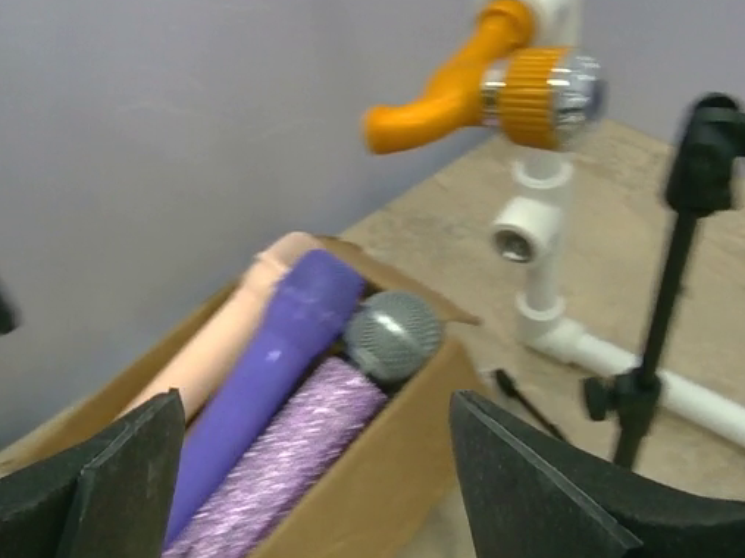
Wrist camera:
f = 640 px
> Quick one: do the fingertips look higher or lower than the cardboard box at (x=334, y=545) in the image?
The fingertips are higher in the image.
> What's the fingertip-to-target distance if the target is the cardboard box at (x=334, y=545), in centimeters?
approx 21 cm
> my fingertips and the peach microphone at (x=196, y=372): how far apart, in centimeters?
My estimate: 27 cm.
